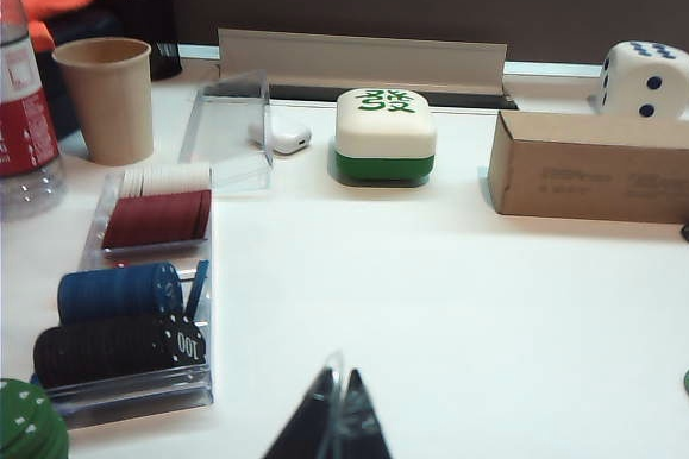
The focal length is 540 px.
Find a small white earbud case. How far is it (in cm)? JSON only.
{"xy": [283, 137], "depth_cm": 50.4}
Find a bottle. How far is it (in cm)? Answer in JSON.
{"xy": [24, 115], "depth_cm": 37.1}
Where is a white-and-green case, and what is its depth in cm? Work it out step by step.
Pixel: (383, 137)
Endpoints: (334, 137), (436, 137)
Apparent span = 436 - 334 = 102 px
Actual span ~ 8.4 cm
Depth = focal length * actual span / apparent span = 540 * 8.4 / 102 = 44.5 cm
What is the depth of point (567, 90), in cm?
72.2
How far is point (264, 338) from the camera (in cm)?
31.1
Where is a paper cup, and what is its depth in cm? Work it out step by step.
Pixel: (108, 99)
Endpoints: (101, 38), (105, 164)
Apparent span = sqrt((105 - 101)**2 + (164 - 38)**2) = 126 px
Actual span ~ 10.8 cm
Depth = focal length * actual span / apparent span = 540 * 10.8 / 126 = 46.3 cm
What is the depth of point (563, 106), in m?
0.671
